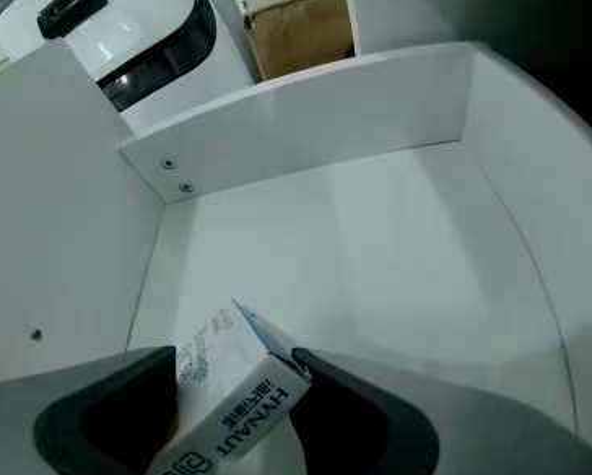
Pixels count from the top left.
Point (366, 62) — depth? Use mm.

142

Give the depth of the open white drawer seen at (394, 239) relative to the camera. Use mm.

161

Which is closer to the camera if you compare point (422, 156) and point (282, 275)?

point (282, 275)

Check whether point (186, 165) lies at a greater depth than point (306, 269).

yep

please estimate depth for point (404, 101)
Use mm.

165

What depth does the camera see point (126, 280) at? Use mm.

159

